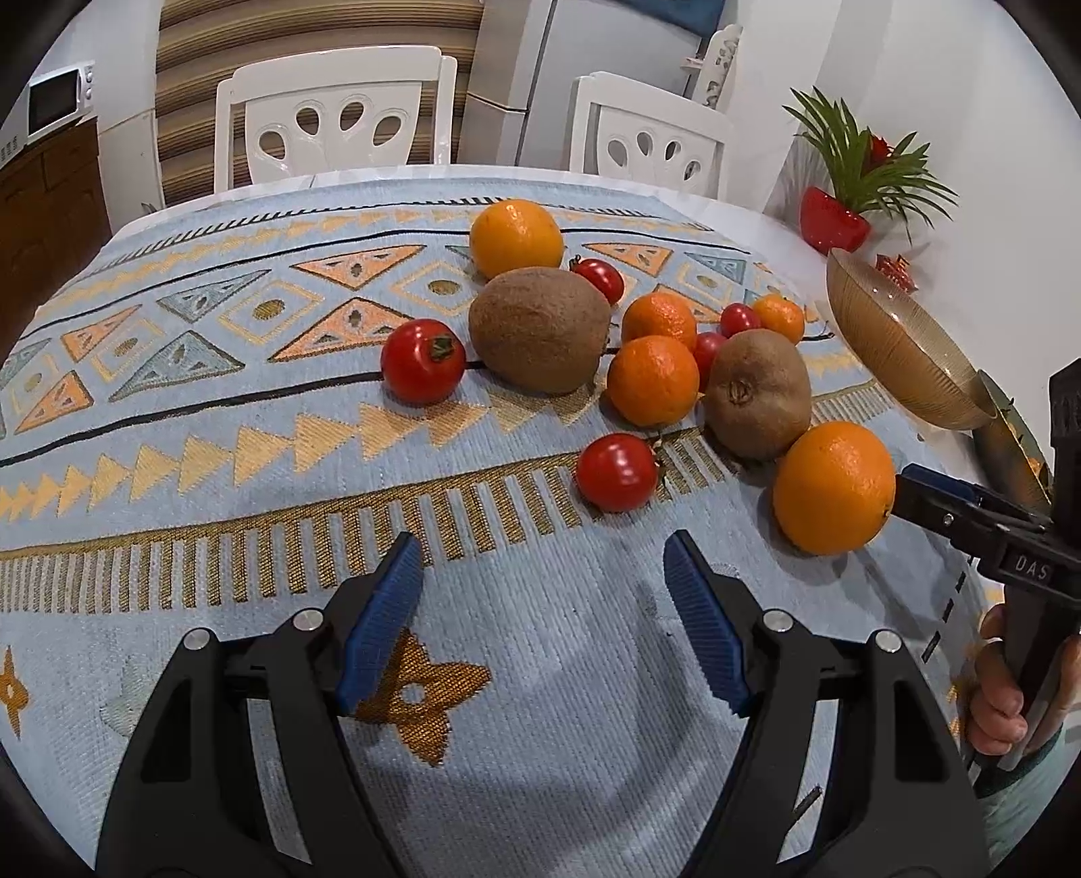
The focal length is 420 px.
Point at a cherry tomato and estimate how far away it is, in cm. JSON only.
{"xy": [422, 360], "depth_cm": 14.7}
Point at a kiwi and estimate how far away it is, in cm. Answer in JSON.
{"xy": [760, 385], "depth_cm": 16.0}
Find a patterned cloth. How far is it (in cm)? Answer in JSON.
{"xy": [208, 452], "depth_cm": 12.6}
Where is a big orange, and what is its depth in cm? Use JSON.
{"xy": [835, 485], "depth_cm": 12.6}
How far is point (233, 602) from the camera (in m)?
0.097
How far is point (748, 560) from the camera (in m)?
0.148
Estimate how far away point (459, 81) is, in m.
1.143
